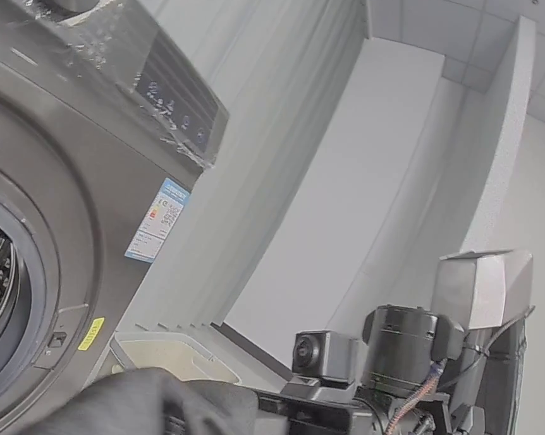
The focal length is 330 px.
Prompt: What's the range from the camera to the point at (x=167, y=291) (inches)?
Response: 65.4 in

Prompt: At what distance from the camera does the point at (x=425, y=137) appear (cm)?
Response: 268.8 cm

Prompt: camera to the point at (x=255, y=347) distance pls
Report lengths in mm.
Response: 2457 mm

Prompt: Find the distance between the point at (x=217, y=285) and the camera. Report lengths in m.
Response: 2.145 m

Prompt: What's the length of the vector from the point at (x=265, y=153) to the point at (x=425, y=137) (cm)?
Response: 151.7 cm

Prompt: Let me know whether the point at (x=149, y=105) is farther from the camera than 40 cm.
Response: no

